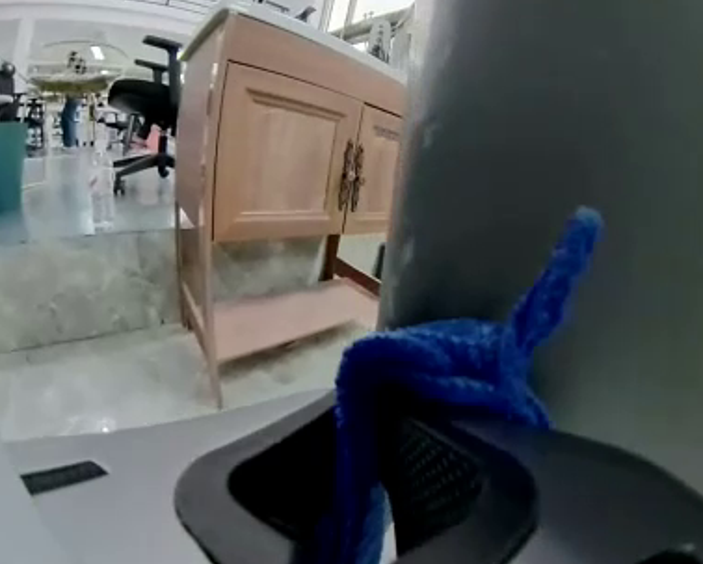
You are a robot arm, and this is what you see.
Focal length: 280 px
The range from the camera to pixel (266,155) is 43.1cm.
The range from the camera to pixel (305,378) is 74.5cm.
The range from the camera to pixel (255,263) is 91.9cm.
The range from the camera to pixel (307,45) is 37.4cm.
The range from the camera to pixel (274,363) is 76.9cm.
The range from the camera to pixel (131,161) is 115.3cm.
